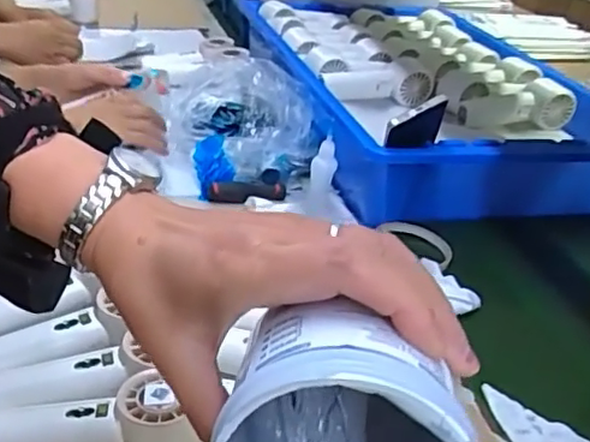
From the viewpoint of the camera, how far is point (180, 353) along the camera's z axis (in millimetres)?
290

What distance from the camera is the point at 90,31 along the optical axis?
131.3cm

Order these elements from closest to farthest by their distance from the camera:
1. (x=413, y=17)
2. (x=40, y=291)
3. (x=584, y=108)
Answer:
(x=40, y=291) < (x=584, y=108) < (x=413, y=17)

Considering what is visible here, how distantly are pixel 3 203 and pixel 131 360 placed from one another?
187mm

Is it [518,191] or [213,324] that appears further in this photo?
[518,191]

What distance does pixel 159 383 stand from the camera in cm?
44.4

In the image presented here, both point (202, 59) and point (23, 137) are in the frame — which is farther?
point (202, 59)

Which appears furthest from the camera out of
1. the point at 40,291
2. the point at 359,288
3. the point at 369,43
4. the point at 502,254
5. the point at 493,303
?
the point at 369,43

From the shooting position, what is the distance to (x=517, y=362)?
0.660 m

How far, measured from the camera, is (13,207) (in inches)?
12.58

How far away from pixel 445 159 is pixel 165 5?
3.472 ft

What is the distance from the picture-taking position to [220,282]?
0.269 meters

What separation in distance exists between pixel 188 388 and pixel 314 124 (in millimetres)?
651

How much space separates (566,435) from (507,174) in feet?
1.103

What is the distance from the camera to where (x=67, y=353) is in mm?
493

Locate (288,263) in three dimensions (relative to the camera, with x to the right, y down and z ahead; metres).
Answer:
(-0.003, 0.017, 0.260)

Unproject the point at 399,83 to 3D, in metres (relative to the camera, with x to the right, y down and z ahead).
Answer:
(0.143, -0.189, 0.979)

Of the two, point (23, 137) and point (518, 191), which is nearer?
point (23, 137)

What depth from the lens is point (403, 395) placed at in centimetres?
21.9

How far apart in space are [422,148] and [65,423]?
47.7 cm

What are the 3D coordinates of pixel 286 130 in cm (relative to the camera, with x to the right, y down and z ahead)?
(-1.3, -11.6, 88.8)

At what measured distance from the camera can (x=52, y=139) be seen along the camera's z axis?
329 mm

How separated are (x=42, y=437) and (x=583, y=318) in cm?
53.7
